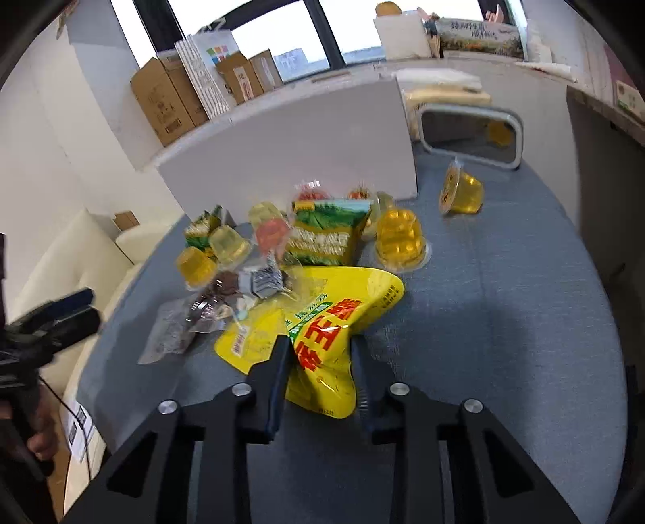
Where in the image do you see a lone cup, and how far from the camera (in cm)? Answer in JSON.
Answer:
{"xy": [462, 194], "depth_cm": 17.1}

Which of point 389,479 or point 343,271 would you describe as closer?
point 389,479

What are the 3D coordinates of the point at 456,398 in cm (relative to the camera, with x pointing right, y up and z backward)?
(7.1, -6.1, -10.2)

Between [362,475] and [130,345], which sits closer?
[362,475]

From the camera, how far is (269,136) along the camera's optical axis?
19.4 cm

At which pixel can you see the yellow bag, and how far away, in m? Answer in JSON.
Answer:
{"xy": [323, 323], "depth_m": 0.118}

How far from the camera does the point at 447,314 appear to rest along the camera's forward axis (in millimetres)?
135

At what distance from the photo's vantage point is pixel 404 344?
0.435ft

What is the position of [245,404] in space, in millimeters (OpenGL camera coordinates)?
(-24, -41, -72)

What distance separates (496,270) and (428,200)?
3.89 inches

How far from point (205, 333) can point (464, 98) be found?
0.417m

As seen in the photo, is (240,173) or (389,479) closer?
(389,479)

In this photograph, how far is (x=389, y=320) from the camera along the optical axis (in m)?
0.146

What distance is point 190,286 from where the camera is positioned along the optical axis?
240mm

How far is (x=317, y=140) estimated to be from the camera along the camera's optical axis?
0.630 feet

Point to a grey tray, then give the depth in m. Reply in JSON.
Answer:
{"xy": [470, 135], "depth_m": 0.217}

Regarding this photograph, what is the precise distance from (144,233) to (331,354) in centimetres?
109.2

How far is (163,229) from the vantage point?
80.1cm

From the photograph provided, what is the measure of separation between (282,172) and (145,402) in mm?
249

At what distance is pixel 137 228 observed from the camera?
0.928 meters

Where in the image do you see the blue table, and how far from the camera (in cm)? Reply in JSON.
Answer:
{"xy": [524, 323], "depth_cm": 10.9}
